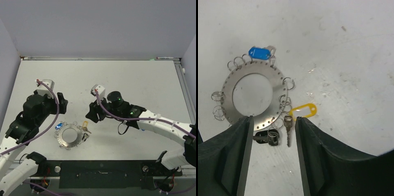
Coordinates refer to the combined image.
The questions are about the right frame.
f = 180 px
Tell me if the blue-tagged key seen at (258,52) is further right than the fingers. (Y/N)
N
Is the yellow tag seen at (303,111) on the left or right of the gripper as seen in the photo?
Right, no doubt.
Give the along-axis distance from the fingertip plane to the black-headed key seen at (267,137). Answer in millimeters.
Still 66 millimeters.
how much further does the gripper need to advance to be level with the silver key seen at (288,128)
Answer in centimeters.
It's 8 centimeters.
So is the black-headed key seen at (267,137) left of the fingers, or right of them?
Left.
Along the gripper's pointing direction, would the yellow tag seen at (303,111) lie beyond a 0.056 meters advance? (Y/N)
Y
